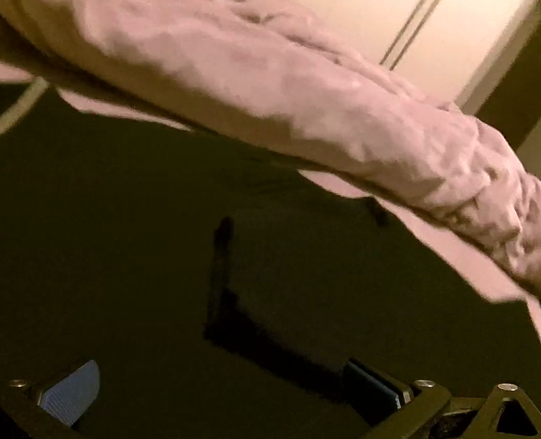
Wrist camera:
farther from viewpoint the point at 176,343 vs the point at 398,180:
the point at 398,180
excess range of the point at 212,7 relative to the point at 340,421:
256 mm
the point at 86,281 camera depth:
180 mm
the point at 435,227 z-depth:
542 mm
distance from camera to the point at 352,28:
1795 mm
